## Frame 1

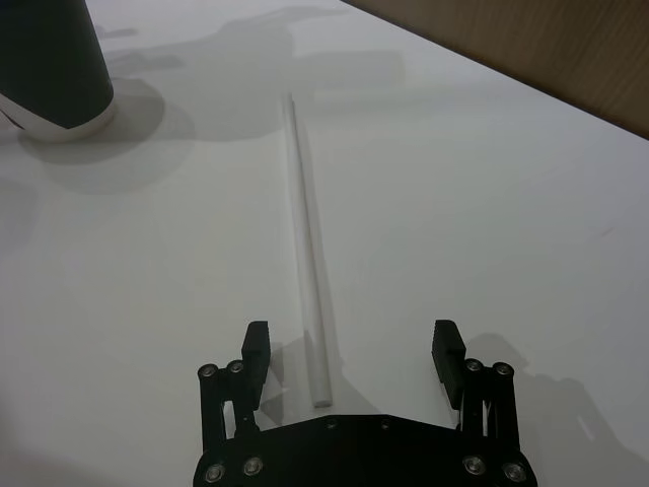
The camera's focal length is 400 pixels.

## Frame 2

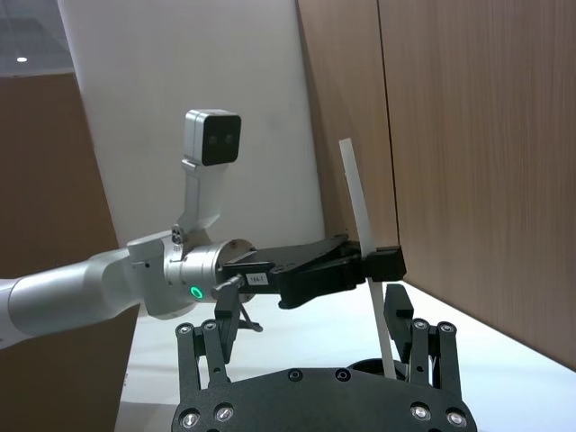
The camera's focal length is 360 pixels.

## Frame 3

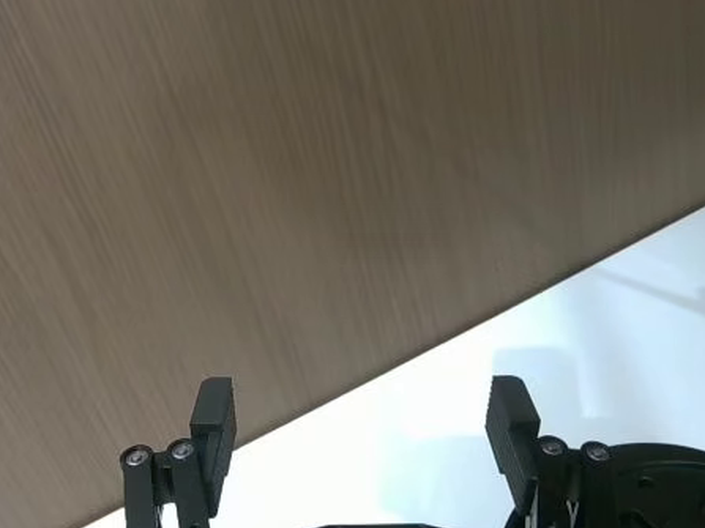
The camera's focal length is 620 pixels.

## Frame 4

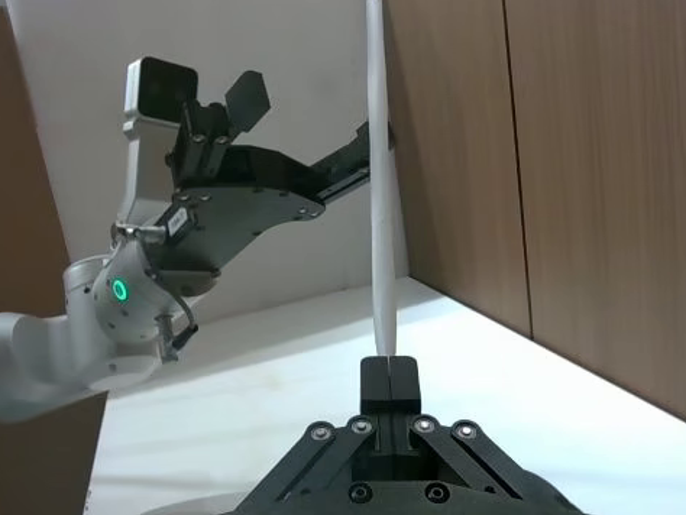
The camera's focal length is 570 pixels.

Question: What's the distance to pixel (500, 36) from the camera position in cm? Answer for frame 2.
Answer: 40.0 centimeters

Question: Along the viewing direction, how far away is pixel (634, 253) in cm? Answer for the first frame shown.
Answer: 22.5 centimeters

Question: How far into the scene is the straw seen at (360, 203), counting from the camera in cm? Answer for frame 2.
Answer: 22.4 centimeters

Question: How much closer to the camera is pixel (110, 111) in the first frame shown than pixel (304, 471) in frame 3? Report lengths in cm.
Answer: 10.9 centimeters

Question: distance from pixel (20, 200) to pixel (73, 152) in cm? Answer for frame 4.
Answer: 10.2 centimeters

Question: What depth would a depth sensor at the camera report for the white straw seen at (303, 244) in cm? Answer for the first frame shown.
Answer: 22.1 centimeters

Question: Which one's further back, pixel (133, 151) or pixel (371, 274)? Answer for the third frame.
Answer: Pixel (371, 274)

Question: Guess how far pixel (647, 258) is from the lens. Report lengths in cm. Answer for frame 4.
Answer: 49.6 centimeters

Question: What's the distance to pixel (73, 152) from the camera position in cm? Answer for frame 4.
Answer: 84.2 centimeters

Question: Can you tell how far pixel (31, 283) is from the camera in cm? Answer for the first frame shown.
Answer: 20.3 centimeters

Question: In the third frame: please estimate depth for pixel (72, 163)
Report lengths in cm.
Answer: 32.1 centimeters

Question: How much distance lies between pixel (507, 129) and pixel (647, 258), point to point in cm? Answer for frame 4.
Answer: 23.7 centimeters

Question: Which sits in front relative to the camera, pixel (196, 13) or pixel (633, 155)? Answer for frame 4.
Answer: Pixel (633, 155)

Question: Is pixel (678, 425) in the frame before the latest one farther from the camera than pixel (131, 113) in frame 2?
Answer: No

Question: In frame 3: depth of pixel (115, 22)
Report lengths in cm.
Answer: 31.1 centimeters

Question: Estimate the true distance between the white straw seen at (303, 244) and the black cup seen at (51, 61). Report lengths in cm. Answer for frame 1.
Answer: 17.2 centimeters

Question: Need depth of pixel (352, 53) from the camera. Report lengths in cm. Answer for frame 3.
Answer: 37.2 centimeters

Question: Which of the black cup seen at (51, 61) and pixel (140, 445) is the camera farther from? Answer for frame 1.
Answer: The black cup seen at (51, 61)

